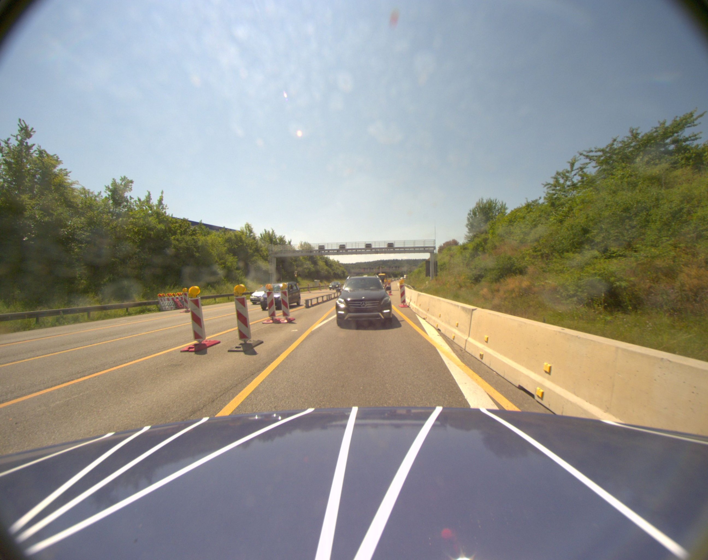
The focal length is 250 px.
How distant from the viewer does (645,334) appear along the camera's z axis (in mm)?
5865

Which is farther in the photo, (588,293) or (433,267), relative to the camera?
(433,267)

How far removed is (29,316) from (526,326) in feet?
66.8

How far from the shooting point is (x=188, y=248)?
27.6 m

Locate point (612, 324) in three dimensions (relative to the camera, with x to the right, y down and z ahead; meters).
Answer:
(7.10, 1.14, 6.87)

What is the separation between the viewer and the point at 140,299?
64.1ft

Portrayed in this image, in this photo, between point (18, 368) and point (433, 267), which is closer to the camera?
point (18, 368)

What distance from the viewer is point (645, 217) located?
8.47m

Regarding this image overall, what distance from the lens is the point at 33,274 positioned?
1582 cm

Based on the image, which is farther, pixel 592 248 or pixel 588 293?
pixel 592 248

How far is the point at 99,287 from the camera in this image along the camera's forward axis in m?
18.4

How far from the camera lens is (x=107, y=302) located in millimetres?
17087

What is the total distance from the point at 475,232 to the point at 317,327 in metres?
37.4

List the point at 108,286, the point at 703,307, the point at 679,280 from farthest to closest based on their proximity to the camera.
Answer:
the point at 108,286, the point at 679,280, the point at 703,307

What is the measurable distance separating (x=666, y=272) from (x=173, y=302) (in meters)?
24.7

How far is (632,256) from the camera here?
8080 mm

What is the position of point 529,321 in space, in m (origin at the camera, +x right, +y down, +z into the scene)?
(6.31, 1.40, 9.01)

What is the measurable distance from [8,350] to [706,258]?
65.2 feet

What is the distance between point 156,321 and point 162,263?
15.8m

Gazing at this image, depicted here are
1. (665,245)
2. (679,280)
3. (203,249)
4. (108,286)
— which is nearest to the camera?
(679,280)

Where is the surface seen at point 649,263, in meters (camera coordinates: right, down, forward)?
(8.50, -0.57, 7.18)

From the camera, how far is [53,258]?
1680cm

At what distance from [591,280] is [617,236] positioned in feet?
11.0
